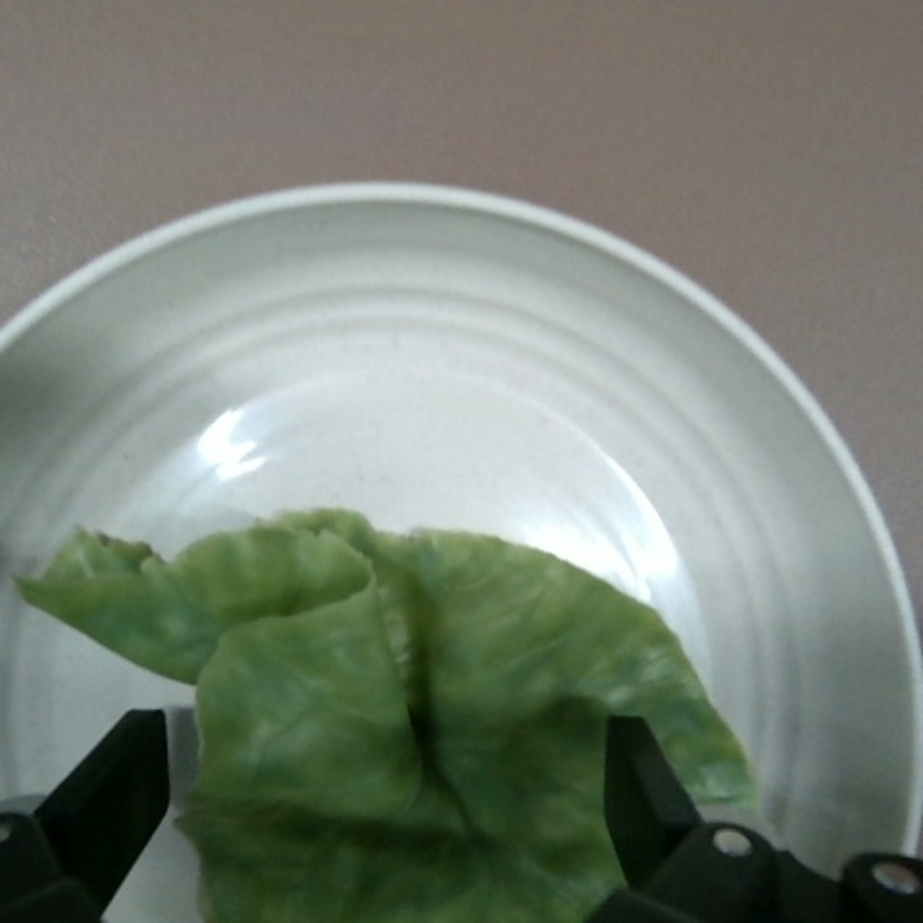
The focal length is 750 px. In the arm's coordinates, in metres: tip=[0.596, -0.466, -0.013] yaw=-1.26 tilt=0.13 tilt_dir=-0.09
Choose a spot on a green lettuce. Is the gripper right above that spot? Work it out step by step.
Green lettuce: pixel (429, 712)
Spot straight below the gripper: (388, 751)
Error right in the picture ≈ 0.008 m
Error up in the picture ≈ 0.016 m
Picture right, in the arm's axes = (cos(yaw), sin(yaw)) = (cos(-1.26), sin(-1.26)) = (0.306, -0.952)
Picture up, in the arm's axes = (-sin(yaw), cos(yaw)) = (0.952, 0.306)
Move = error right × picture right + error up × picture up = 0.008 × (0.306, -0.952) + 0.016 × (0.952, 0.306) = (0.018, -0.003) m
Goal = tip + move = (0.596, -0.466) + (0.018, -0.003) = (0.614, -0.469) m
Length of the move = √(0.018² + (-0.003)²) = 0.018 m
Lined up (within 0.02 m)? 0.018 < 0.02, so yes
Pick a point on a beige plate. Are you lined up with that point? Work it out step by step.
Beige plate: pixel (389, 325)
Spot straight below the gripper: (388, 751)
Error right in the picture ≈ 0.002 m
Error up in the picture ≈ 0.090 m
Picture right, in the arm's axes = (cos(yaw), sin(yaw)) = (cos(-1.26), sin(-1.26)) = (0.306, -0.952)
Picture up, in the arm's axes = (-sin(yaw), cos(yaw)) = (0.952, 0.306)
Move = error right × picture right + error up × picture up = 0.002 × (0.306, -0.952) + 0.090 × (0.952, 0.306) = (0.086, 0.026) m
Goal = tip + move = (0.596, -0.466) + (0.086, 0.026) = (0.682, -0.440) m
Length of the move = √(0.086² + 0.026²) = 0.090 m
Lined up (within 0.02 m)? 0.090 ≥ 0.02, so no
